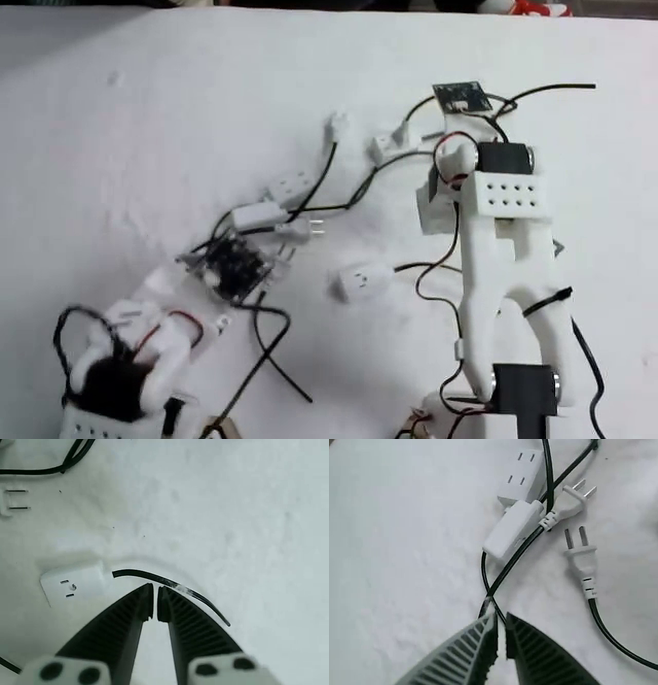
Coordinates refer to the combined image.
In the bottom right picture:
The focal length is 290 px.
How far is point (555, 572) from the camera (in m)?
0.204
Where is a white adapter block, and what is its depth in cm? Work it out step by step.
Pixel: (511, 533)
Edges: (490, 555), (537, 500)
Size in the image = √((537 − 490)² + (555 − 500)²) = 72 px
Real size ≈ 5.1 cm
Distance from the camera = focal length × real size / size in the image = 290 × 5.1 / 72 = 20.5 cm
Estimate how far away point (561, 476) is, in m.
0.213
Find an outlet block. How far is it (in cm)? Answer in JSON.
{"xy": [521, 472], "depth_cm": 21.8}
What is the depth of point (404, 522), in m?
0.261
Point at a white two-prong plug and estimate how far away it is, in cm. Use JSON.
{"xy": [581, 559], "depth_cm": 19.8}
